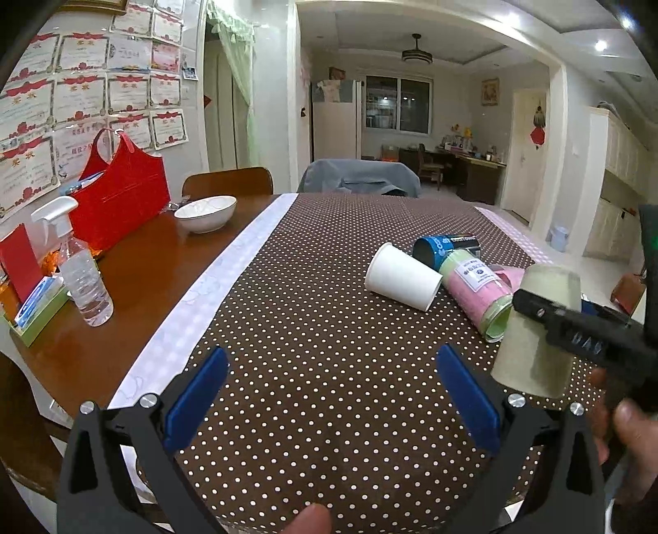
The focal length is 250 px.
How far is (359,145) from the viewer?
348.7 cm

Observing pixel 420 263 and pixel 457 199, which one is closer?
pixel 420 263

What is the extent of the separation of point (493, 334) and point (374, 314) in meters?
0.16

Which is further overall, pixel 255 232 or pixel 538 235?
pixel 538 235

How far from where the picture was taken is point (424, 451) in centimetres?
16.2

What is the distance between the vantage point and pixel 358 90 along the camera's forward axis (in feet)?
9.86

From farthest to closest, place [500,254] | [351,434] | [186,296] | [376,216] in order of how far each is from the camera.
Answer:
[376,216] > [500,254] > [186,296] > [351,434]

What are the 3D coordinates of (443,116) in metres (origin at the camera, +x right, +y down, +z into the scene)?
(2.259, -3.171, 3.961)

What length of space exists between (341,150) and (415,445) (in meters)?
3.95

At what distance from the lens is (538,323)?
14.2 cm

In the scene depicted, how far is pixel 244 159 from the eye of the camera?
2136 millimetres

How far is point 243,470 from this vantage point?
149 millimetres

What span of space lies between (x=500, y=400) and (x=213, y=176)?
1.15 metres

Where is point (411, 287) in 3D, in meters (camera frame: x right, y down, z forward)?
(0.099, 0.015, 0.300)

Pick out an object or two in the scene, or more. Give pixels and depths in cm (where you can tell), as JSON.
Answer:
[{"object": "white paper cup", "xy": [401, 281], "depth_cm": 30.5}, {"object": "red bag", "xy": [119, 205], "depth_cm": 54.4}, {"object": "white bowl", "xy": [205, 211]}, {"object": "spray bottle", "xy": [80, 267]}, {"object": "blue-black can", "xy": [446, 248], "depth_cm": 35.4}, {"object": "pink-green cup", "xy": [479, 294], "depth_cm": 26.6}]

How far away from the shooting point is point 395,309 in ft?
1.07

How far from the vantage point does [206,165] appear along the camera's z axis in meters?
1.37

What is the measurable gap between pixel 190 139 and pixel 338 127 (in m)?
2.79
